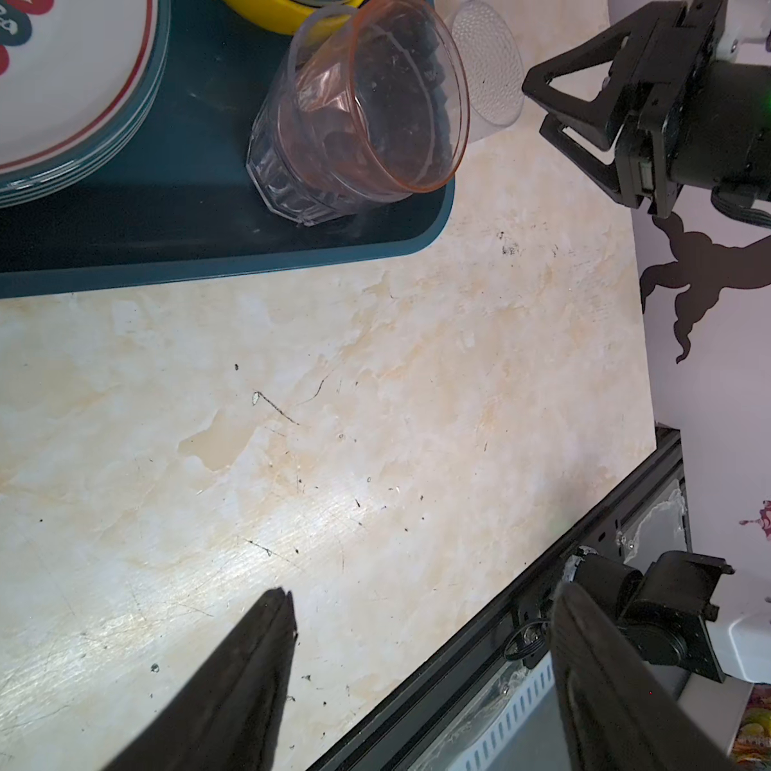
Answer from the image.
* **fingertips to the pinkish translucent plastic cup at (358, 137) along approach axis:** 13 centimetres.
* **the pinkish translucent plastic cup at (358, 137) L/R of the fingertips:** Left.
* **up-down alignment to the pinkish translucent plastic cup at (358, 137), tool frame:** 9 centimetres up.
